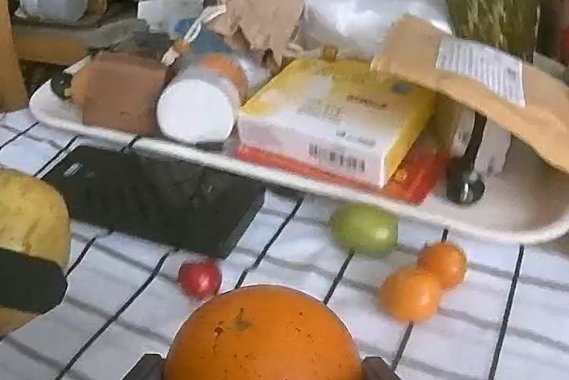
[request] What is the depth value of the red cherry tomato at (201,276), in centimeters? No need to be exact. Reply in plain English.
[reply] The camera is separated from the red cherry tomato at (201,276) by 31cm.
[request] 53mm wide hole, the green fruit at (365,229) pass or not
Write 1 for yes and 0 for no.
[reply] 1
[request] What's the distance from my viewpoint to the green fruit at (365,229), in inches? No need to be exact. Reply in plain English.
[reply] From the lens, the green fruit at (365,229) is about 13in away.
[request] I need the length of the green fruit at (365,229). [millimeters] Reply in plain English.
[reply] Judging from the image, the green fruit at (365,229) is about 39mm long.
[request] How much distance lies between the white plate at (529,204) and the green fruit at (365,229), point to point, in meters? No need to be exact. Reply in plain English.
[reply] The green fruit at (365,229) lies at a distance from the white plate at (529,204) of about 0.12m.
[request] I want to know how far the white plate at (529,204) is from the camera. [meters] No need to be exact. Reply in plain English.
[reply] The camera sees the white plate at (529,204) at a depth of 0.36m.
